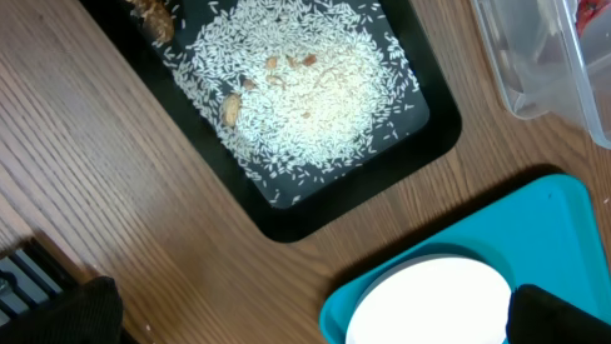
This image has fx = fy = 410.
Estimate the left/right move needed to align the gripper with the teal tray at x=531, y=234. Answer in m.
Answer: right 0.228 m
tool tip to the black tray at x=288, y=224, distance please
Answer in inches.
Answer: about 10.7 in
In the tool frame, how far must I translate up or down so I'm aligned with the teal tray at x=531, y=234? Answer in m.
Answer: down 0.192 m
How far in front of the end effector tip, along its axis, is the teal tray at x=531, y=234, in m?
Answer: about 0.281 m
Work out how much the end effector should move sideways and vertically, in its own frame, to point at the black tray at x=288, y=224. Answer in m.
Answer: left 0.026 m; down 0.142 m
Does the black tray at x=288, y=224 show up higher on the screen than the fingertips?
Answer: yes
